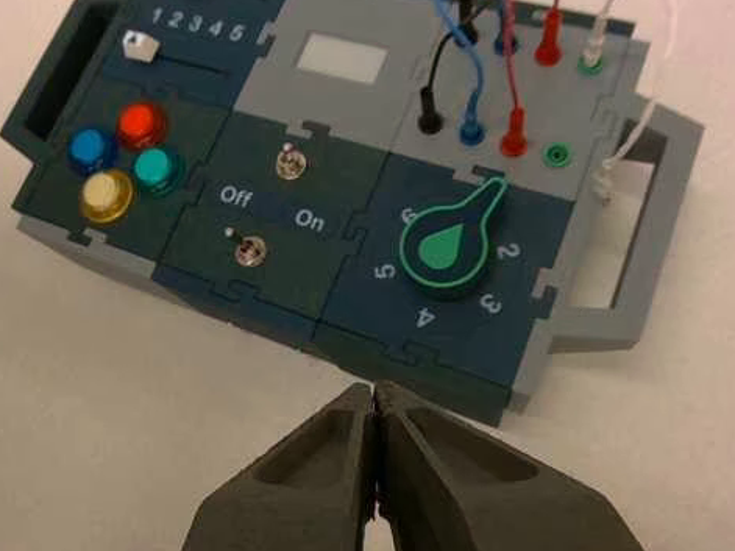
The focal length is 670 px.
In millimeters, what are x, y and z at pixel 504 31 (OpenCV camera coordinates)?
(73, -131, 364)

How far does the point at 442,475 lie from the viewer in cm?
9.1

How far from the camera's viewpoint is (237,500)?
0.272 ft

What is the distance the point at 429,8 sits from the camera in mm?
388

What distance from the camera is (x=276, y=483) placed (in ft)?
0.29

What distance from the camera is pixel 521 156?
1.135 feet

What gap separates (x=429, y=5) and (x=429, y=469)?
1.144 ft

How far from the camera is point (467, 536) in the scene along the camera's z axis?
0.07 meters

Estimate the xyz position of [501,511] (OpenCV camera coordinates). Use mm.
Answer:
(16, 29, 81)

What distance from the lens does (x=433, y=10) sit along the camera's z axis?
1.273 ft

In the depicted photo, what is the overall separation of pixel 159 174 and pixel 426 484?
12.48 inches

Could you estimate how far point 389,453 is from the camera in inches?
4.76

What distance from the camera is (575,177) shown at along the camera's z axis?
338mm

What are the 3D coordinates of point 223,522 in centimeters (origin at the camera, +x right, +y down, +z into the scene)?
(-1.7, 2.9, 7.7)
